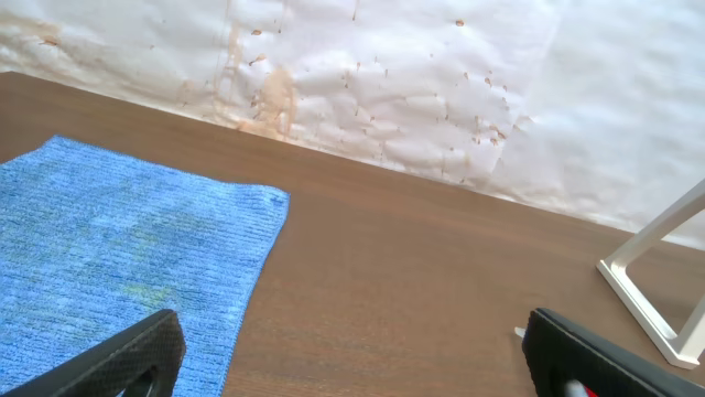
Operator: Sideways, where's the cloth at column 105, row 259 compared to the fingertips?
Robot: Probably 21.3 cm left.
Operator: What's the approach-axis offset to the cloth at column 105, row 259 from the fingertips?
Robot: 16.0 cm forward.
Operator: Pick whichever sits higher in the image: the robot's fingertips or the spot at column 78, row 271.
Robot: In the image, the spot at column 78, row 271 appears higher than the robot's fingertips.
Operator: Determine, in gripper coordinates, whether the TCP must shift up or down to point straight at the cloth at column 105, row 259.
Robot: Go down.
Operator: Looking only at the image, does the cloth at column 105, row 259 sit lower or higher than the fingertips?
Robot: The cloth at column 105, row 259 is higher in the image.
